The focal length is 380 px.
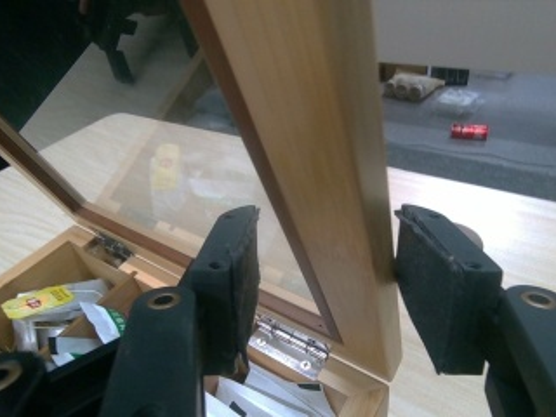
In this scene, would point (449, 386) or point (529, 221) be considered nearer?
point (449, 386)

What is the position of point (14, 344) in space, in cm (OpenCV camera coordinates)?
(-15.4, 8.0, 22.6)

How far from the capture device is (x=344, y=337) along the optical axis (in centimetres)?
14.6

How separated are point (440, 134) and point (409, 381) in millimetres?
1505

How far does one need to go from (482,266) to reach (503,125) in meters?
1.750

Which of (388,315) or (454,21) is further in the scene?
(454,21)

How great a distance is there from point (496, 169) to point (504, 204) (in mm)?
1163

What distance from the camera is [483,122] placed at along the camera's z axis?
1570 mm

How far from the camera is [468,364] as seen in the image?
7.5 centimetres

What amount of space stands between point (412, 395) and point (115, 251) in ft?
0.646

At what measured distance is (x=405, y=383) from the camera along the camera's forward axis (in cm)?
22.0

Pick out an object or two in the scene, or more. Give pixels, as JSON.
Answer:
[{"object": "box lid", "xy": [308, 131]}]

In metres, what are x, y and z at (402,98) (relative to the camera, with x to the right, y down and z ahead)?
(0.615, -0.545, 1.837)

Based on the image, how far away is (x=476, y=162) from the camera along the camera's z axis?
4.476ft

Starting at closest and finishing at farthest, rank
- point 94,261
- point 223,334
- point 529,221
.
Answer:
point 223,334 < point 94,261 < point 529,221

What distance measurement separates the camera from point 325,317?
5.10 inches

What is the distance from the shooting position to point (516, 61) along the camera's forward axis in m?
1.227

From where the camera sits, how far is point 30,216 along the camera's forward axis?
414 millimetres
